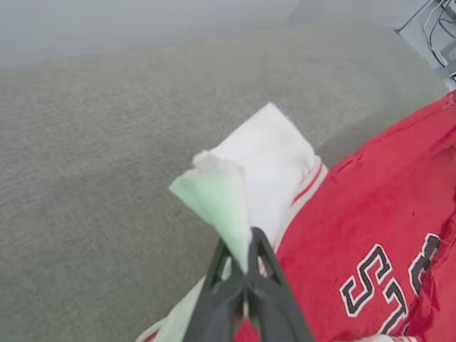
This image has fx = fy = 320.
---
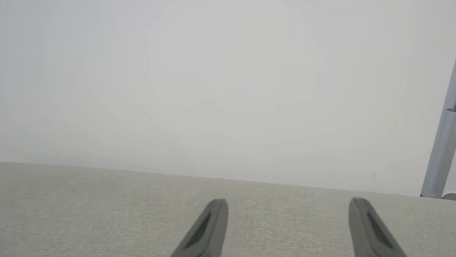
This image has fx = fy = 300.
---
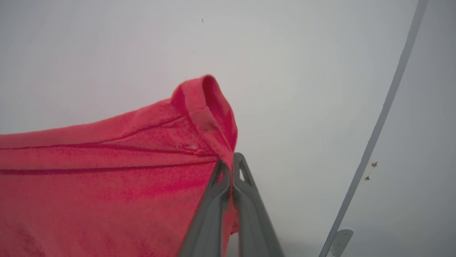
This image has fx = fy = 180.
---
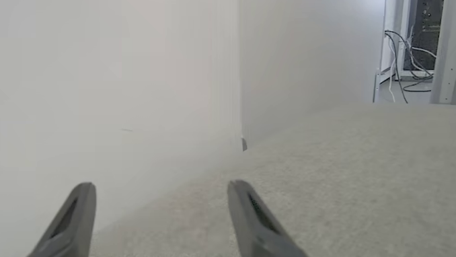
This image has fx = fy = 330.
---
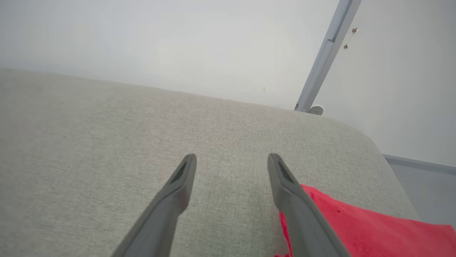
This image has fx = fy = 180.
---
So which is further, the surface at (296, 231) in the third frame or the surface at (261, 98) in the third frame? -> The surface at (296, 231) in the third frame.
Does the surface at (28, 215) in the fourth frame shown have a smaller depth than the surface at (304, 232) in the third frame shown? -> Yes.
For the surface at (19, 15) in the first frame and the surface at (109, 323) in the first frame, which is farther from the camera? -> The surface at (19, 15) in the first frame.
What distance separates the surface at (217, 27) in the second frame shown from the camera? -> 58 cm.
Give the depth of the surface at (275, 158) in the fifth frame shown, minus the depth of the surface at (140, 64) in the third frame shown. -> -23 cm.
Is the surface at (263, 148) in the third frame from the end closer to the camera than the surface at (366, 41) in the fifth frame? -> Yes.
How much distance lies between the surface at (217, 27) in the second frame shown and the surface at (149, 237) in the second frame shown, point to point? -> 39 cm.
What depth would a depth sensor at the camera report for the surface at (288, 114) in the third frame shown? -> 32 cm.
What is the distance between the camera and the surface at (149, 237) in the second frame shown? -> 35 cm.
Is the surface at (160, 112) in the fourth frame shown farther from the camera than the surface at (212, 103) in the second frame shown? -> No.
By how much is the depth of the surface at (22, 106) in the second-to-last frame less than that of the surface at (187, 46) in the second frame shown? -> 32 cm.
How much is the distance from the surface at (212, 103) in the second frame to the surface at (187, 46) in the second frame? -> 12 cm.
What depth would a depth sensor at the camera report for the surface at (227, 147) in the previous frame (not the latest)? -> 57 cm.
